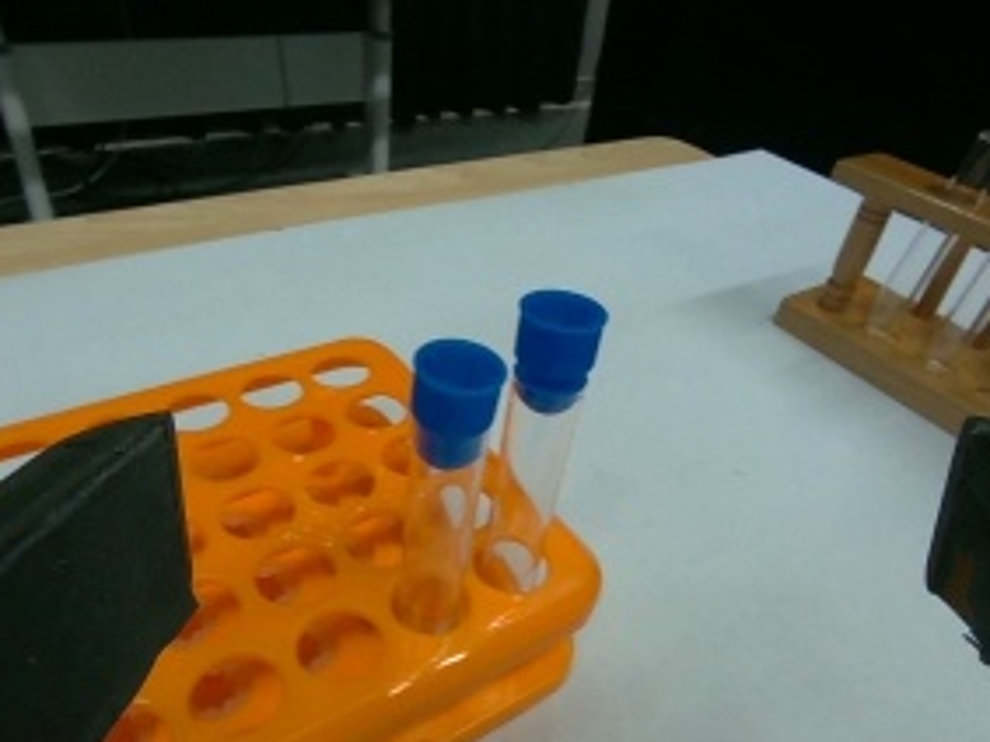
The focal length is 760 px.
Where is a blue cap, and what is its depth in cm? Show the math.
Location: (456, 369)
Edge pixels: (452, 468), (461, 342)
Apparent span = sqrt((461 - 452)**2 + (468 - 342)**2) = 126 px
Real span ~ 2.3 cm
Depth = focal length * real span / apparent span = 760 * 2.3 / 126 = 13.9 cm
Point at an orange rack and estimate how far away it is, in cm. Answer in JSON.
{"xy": [302, 712], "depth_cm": 14.8}
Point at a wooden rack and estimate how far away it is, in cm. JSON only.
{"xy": [823, 313], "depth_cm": 37.2}
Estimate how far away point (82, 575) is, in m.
0.068
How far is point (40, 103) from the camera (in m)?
1.445
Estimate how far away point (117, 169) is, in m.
1.883
